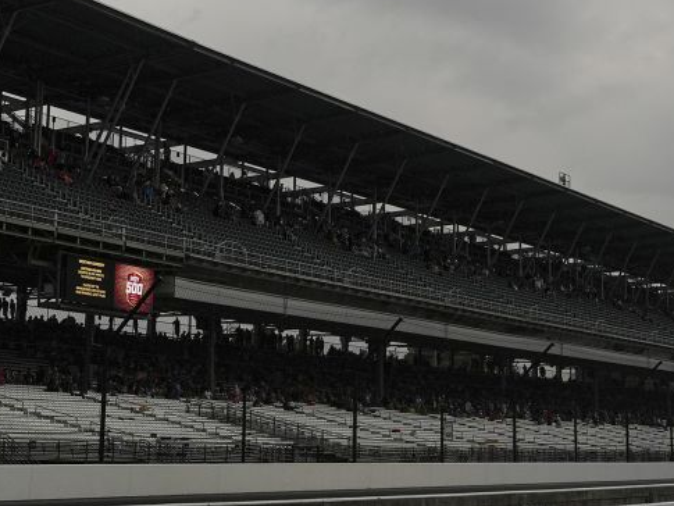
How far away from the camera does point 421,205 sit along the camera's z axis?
6936cm

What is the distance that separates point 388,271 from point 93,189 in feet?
56.9

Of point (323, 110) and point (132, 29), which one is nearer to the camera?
point (132, 29)

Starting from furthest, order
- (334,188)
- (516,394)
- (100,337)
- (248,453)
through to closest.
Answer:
(516,394), (334,188), (100,337), (248,453)

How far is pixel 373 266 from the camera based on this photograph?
197ft

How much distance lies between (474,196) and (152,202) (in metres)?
25.0

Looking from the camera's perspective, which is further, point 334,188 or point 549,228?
point 549,228

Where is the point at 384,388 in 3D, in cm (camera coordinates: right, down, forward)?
(212, 620, 5919)

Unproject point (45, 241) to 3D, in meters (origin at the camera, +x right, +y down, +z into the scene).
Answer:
(-8.91, -0.35, 38.33)

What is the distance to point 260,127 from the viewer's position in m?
56.2

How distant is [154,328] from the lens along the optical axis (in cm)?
5446

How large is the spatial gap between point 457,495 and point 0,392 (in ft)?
49.6

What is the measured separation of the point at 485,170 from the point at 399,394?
1221 cm

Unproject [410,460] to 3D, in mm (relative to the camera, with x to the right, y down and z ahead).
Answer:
(2541, 7284, 45525)

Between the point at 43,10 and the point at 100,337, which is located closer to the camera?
the point at 43,10

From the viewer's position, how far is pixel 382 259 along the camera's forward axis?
2491 inches

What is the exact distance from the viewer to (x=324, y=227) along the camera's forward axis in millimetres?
62841

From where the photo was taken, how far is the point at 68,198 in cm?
4449

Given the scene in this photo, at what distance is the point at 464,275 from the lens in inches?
2750

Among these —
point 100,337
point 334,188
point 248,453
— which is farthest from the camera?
point 334,188

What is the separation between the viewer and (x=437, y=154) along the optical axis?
202 feet

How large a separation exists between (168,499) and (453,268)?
131ft

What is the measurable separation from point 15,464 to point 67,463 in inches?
72.0
